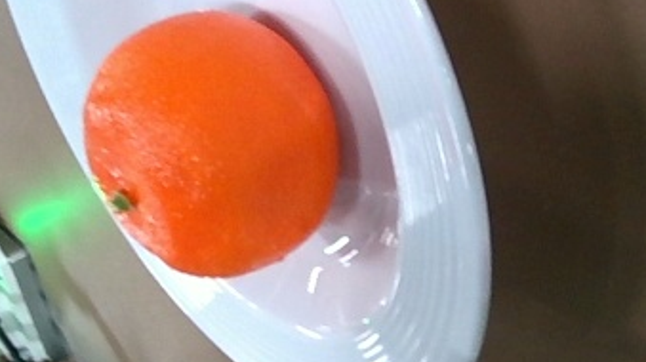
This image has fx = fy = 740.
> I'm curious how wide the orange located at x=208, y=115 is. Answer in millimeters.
65
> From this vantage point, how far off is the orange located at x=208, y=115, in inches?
7.2
